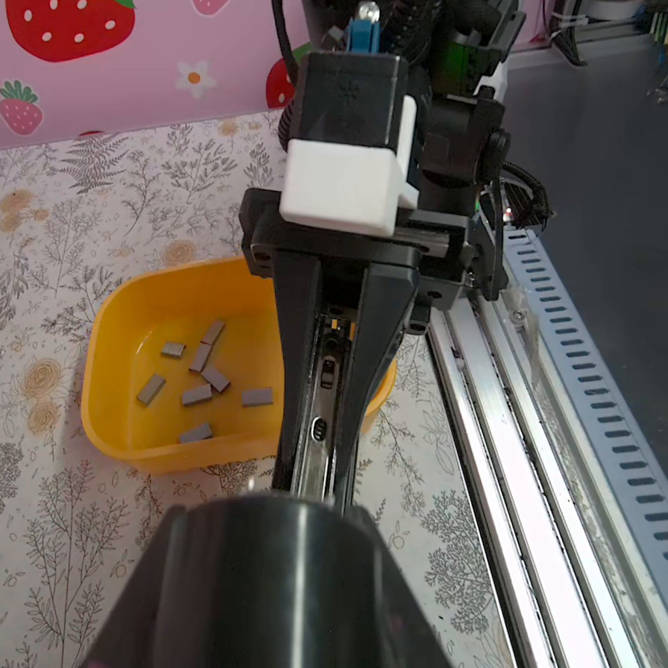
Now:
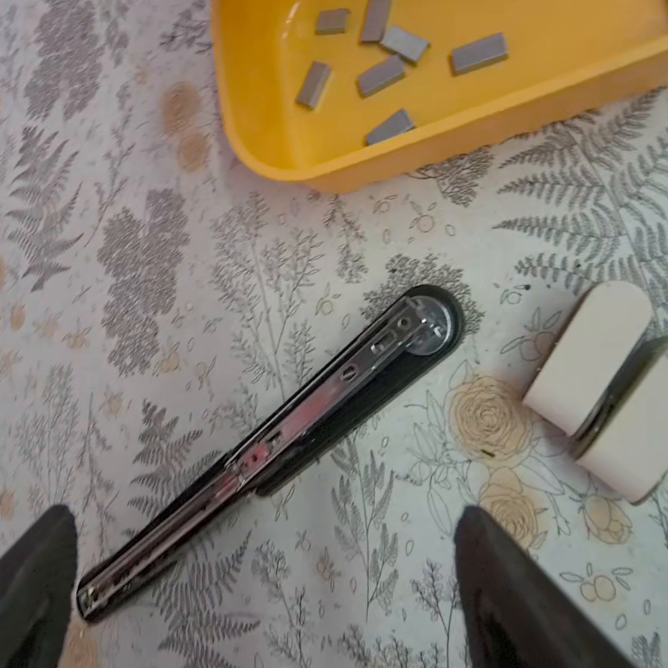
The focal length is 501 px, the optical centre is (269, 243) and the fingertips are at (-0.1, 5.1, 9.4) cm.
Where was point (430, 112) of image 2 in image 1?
[223, 428]
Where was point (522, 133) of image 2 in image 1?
[274, 455]
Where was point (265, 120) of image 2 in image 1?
[111, 407]
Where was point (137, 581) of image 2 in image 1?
out of view
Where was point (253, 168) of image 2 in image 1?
[93, 442]
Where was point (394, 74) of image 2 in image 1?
[205, 396]
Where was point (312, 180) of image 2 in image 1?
[135, 461]
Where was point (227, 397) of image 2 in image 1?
[7, 657]
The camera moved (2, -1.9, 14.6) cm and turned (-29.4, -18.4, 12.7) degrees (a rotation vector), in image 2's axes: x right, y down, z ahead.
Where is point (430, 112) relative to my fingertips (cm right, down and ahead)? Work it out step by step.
In image 1: (223, 428)
Lens distortion: small, but non-square pixels can throw off triangulation
Estimated depth ≈ 28.5 cm
Right of the camera ≈ 9.2 cm
Down from the camera ≈ -7.0 cm
From the fingertips = (right, down, depth) - fingertips = (9.2, -7.0, 28.5) - (-0.1, 5.1, 9.4) = (9.3, -12.1, 19.1) cm
Would closing now pinch that exact spot? no
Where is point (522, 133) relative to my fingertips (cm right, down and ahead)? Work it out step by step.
In image 1: (274, 455)
Lens distortion: small
Without the rotation = (274, 455) rotated by (29.4, 18.4, -12.7) degrees = (455, 166)
Shift in x = 455 - 522 = -67 px
Pixels from centre = 455 - 269 = 186 px
Depth = (focal length * move right - pixels from centre * move ahead) / shift = (501 * 2 - 186 * 14.6) / (-67) = (1002 - 2715.6) / (-67) = -1713.6 / (-67) = 25.6 cm
Right of the camera ≈ 12.9 cm
Down from the camera ≈ -5.3 cm
From the fingertips = (right, down, depth) - fingertips = (12.9, -5.3, 25.6) - (-0.1, 5.1, 9.4) = (13.0, -10.4, 16.2) cm
Would closing now pinch that exact spot? no
